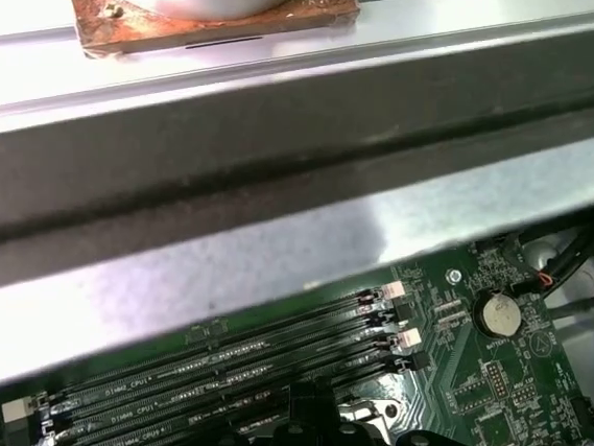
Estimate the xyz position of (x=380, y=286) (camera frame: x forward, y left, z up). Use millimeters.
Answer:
(180, -36, -28)

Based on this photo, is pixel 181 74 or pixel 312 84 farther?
pixel 181 74

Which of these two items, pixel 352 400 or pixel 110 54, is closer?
pixel 352 400

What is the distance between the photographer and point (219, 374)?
0.549ft

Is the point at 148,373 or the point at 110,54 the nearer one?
the point at 148,373

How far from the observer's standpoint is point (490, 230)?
40 mm

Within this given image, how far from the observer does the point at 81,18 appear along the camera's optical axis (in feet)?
0.694

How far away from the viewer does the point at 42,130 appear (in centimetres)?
3.2

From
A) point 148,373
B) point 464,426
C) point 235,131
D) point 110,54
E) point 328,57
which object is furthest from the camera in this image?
point 328,57

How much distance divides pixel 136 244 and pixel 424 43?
262 millimetres

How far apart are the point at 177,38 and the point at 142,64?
24 mm

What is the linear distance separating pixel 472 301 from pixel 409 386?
0.052 metres

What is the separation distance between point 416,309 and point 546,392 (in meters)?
0.075

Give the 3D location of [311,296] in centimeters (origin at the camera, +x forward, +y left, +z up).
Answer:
(18.3, -0.6, -3.2)

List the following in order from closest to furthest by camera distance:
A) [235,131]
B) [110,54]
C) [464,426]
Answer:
[235,131] < [464,426] < [110,54]

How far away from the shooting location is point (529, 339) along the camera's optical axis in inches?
7.90

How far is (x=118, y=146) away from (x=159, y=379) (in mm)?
153

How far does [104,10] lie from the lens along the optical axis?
0.215 meters

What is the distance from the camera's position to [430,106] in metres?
0.040

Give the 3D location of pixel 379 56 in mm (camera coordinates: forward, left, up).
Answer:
(245, -48, 97)

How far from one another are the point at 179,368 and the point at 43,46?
17.8 centimetres

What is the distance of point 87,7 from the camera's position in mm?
214

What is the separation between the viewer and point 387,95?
0.128ft
